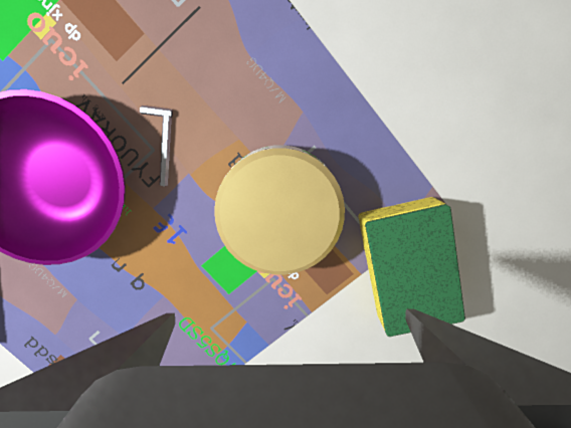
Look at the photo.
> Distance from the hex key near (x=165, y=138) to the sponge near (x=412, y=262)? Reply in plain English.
A string stretched from the sponge near (x=412, y=262) to the hex key near (x=165, y=138) would measure 18.8 centimeters.
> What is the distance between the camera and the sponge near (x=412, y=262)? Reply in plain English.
The camera is separated from the sponge near (x=412, y=262) by 27.3 centimeters.
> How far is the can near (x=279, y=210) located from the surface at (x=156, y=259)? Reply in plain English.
The real-world distance between the can near (x=279, y=210) and the surface at (x=156, y=259) is approximately 11.0 centimeters.
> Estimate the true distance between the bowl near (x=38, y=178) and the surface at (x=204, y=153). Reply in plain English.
The real-world distance between the bowl near (x=38, y=178) and the surface at (x=204, y=153) is approximately 11.8 centimeters.
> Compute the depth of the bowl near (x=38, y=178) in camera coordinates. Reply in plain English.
The range from the camera to the bowl near (x=38, y=178) is 28.7 centimeters.
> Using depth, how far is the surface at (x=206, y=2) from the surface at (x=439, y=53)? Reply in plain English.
The actual distance between the surface at (x=206, y=2) and the surface at (x=439, y=53) is close to 15.6 centimeters.
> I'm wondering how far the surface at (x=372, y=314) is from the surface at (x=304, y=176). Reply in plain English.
The straight-line distance between the surface at (x=304, y=176) and the surface at (x=372, y=314) is 13.2 centimeters.
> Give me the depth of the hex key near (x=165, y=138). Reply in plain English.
The distance from the camera to the hex key near (x=165, y=138) is 28.0 centimeters.
